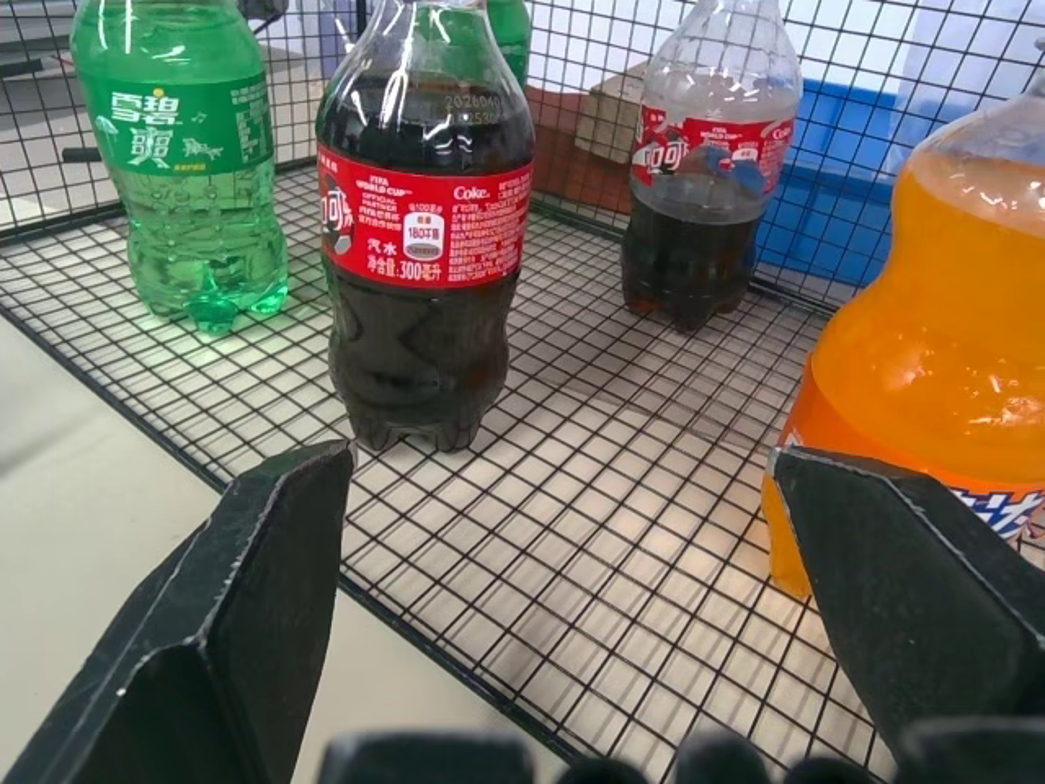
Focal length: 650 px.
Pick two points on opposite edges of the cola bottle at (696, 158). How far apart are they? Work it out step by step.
Actual span ≈ 6.2 cm
Opposite edges: (636, 146), (780, 176)
Span in the image = √((780 - 636)² + (176 - 146)²) = 147 px
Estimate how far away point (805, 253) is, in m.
0.359
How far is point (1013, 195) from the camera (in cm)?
12.6
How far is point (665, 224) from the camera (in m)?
0.281
